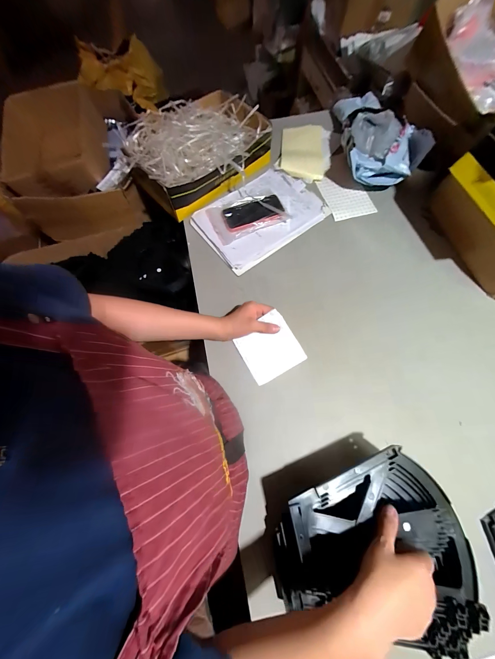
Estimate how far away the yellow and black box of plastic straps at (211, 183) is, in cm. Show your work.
Endpoints: (259, 112), (168, 214)
Physical size: about 37.3 cm
Size in pixels = sqrt((259 - 168)^2 + (214 - 112)^2) = 137 px
Focal length: about 250 px
Depth = focal length * physical size / size in pixels = 250 * 37.3 / 137 = 68.1 cm
